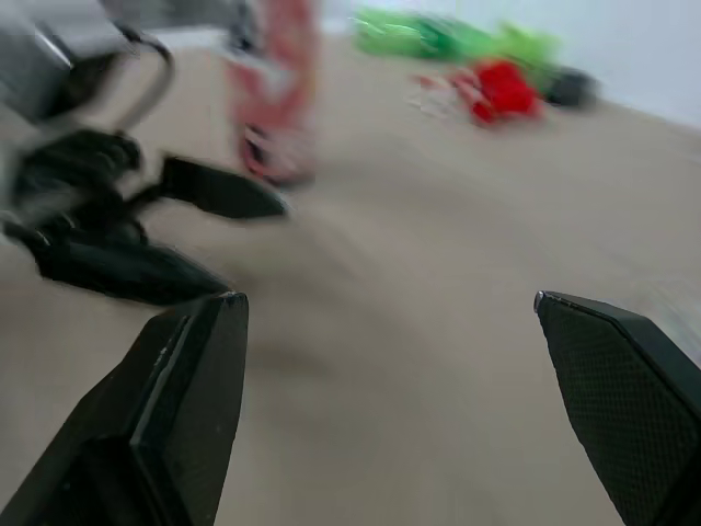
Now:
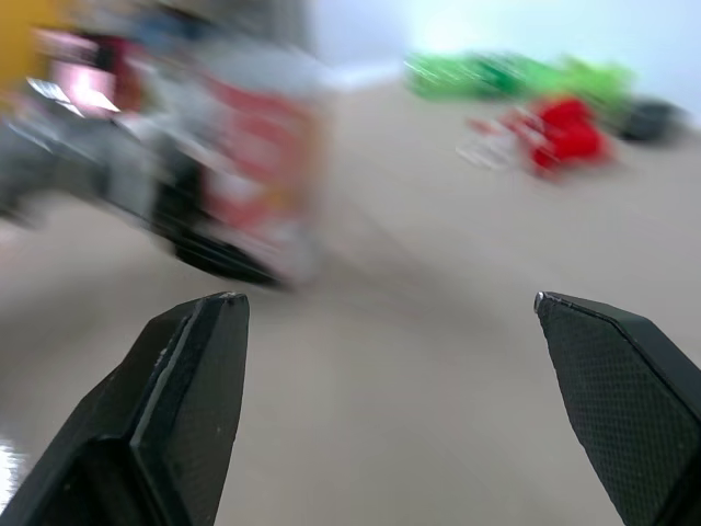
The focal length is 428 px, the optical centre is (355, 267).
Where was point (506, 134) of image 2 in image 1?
[448, 89]
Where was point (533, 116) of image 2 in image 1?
[472, 75]
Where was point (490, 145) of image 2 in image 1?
[434, 97]
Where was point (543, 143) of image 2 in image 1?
[482, 98]
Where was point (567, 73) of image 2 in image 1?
[501, 39]
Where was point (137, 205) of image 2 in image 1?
moved
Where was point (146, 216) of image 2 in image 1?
moved
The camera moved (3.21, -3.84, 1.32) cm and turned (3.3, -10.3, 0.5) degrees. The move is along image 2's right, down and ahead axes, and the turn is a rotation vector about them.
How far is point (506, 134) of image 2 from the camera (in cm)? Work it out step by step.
In image 1: (448, 89)
Lens distortion: small
With the camera's turn undone = (448, 89) rotated by (-3.3, 10.3, -0.5) degrees = (528, 107)
Disparity in y = 107 - 134 = -27 px
Pixels from centre = 107 - 267 = -160 px
Depth = (focal length × move down - pixels from centre × move ahead) / disparity = (428 × (-3.84) - (-160) × 1.32) / (-27) = (-1643.52 - (-211.2)) / (-27) = -1432.32 / (-27) = 53.0 cm
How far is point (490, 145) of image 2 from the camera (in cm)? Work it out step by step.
In image 1: (434, 97)
Lens distortion: small
With the camera's turn undone = (434, 97) rotated by (-3.3, 10.3, -0.5) degrees = (513, 116)
Disparity in y = 116 - 145 = -29 px
Pixels from centre = 116 - 267 = -151 px
Depth = (focal length × move down - pixels from centre × move ahead) / disparity = (428 × (-3.84) - (-151) × 1.32) / (-29) = (-1643.52 - (-199.32)) / (-29) = -1444.2 / (-29) = 49.8 cm
